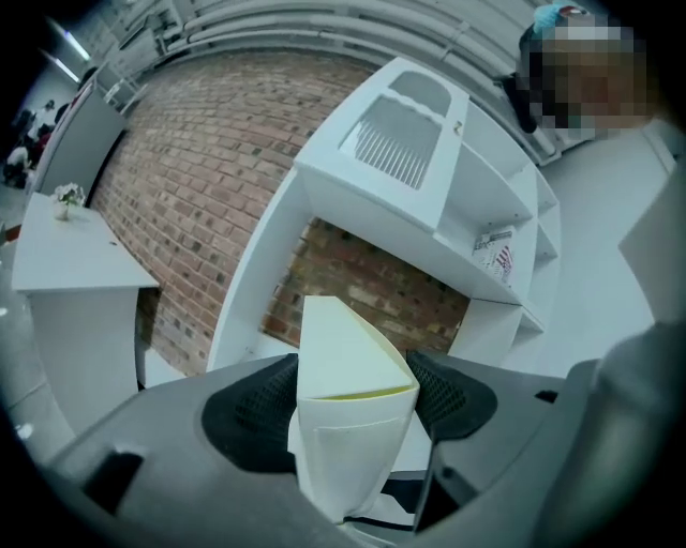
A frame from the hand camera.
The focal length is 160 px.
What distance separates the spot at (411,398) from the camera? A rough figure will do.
6 centimeters.
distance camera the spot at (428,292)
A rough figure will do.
62 centimeters.
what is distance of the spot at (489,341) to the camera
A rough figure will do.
40 centimeters.
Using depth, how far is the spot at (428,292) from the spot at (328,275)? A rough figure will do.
40 centimeters.
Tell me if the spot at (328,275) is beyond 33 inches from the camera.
Nope.
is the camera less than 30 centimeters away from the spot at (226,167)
Nope.
